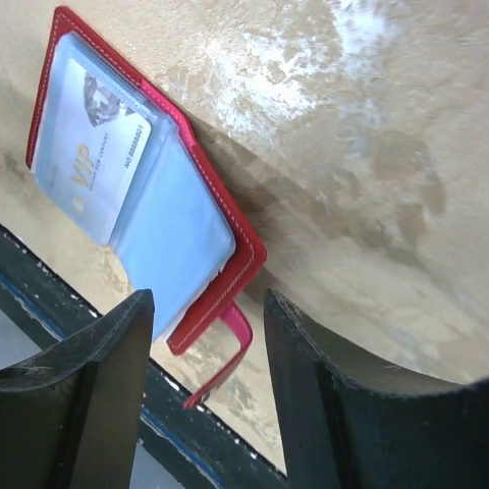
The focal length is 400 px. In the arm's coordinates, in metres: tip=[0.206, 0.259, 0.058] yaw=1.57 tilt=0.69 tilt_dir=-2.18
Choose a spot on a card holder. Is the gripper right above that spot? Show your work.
Card holder: at (116, 157)
Spot straight below the gripper: (232, 276)
Gap right in the image ≈ -0.075 m
Gap up in the image ≈ 0.033 m
Image right, in the arm's axes = (cos(yaw), sin(yaw)) = (cos(1.57), sin(1.57)) = (0.001, 1.000)
Image up, in the arm's axes = (-sin(yaw), cos(yaw)) = (-1.000, 0.001)
Move = gap right · image right + gap up · image up = -0.075 · (0.001, 1.000) + 0.033 · (-1.000, 0.001) = (-0.033, -0.075) m
Target = tip + move = (0.206, 0.259) + (-0.033, -0.075) = (0.173, 0.184) m
Length of the move = √((-0.033)² + (-0.075)²) = 0.082 m
Lined up (within 0.02 m)? 0.082 ≥ 0.02, so no
